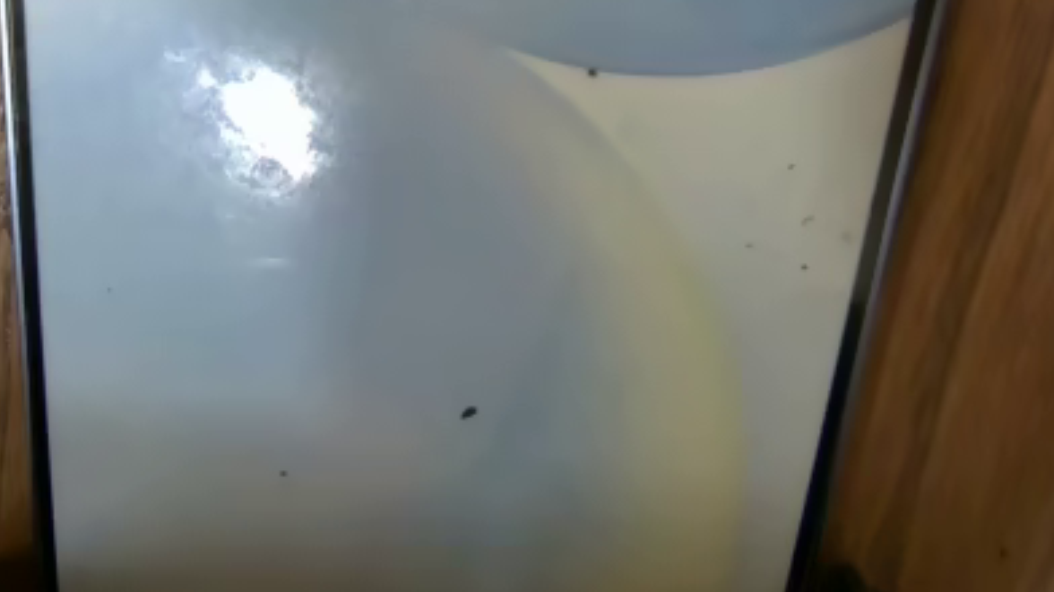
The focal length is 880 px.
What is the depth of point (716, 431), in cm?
8.4
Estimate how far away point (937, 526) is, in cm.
9.2
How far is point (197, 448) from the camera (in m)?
0.083
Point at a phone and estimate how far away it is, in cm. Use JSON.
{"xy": [466, 87], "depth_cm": 7.2}
